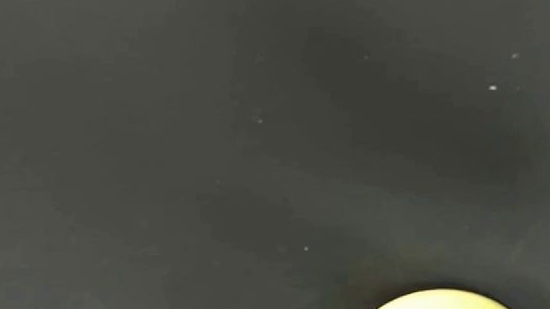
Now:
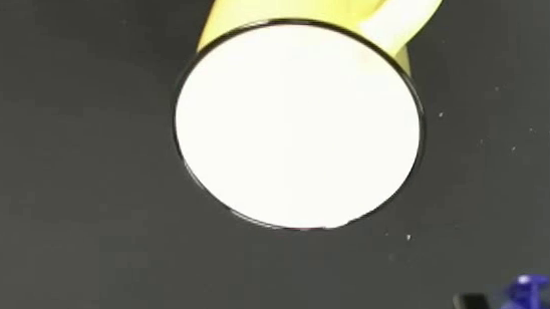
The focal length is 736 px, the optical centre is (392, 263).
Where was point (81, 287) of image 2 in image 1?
out of view
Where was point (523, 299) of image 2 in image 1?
moved
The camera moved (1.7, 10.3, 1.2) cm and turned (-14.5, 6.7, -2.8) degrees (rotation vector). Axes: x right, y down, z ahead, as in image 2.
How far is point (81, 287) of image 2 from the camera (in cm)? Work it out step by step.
In image 1: out of view, so can't triangulate
Estimated depth ≈ 45.2 cm
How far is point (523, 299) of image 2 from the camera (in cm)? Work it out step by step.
In image 1: it moved, so can't triangulate
Estimated depth ≈ 16.3 cm
